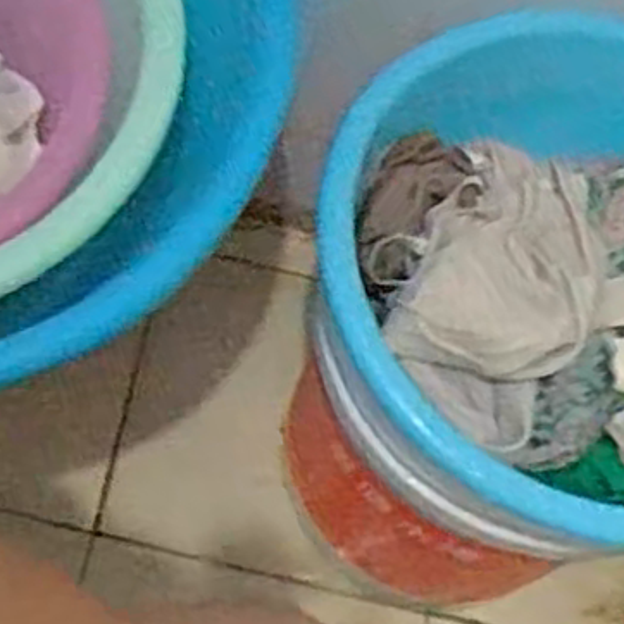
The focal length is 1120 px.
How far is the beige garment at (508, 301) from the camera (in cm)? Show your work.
Edge pixels: (574, 170), (432, 405)
True size ≈ 16.2 cm
Apparent size = √((574 − 432)² + (405 − 170)²) = 275 px
Depth = focal length × true size ÷ apparent size = 1120 × 16.2 ÷ 275 = 66.0 cm
